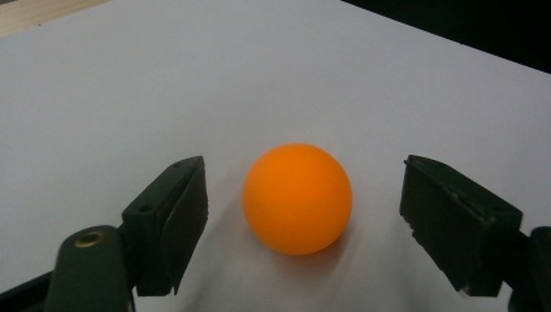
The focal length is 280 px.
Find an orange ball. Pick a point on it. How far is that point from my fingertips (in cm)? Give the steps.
Where the fingertips would meet: at (299, 174), depth ≈ 11.4 cm
Orange ball: at (296, 198), depth ≈ 8.7 cm
Forward = object depth - fingertip depth = 8.7 - 11.4 = -2.7 cm
Right of the fingertips ≈ -0.3 cm
Down from the fingertips ≈ 0.6 cm
Distance = √(forward² + right² + down²) = √((-2.7)² + (-0.3)² + 0.6²) = 2.8 cm
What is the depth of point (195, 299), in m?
0.099
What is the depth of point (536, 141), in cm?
16.0
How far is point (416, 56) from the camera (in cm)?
20.9
